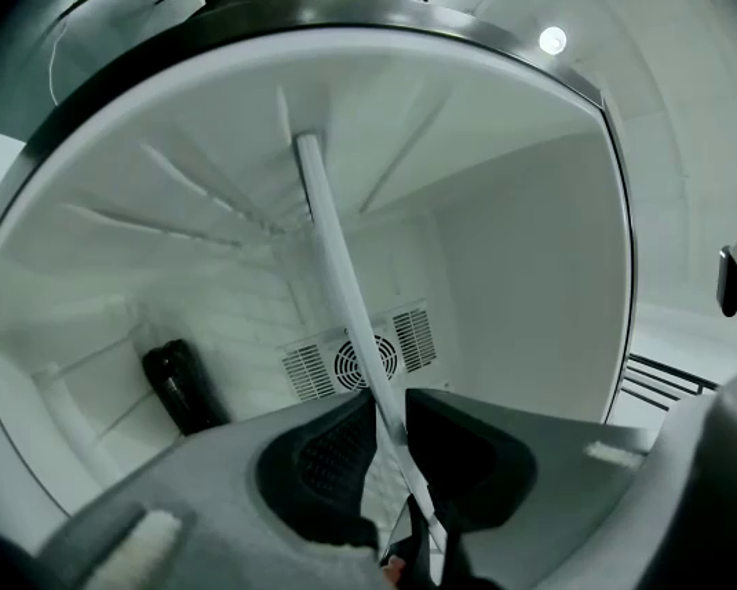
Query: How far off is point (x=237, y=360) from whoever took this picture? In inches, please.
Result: 8.6
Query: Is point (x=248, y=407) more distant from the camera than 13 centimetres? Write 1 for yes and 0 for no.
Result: 1
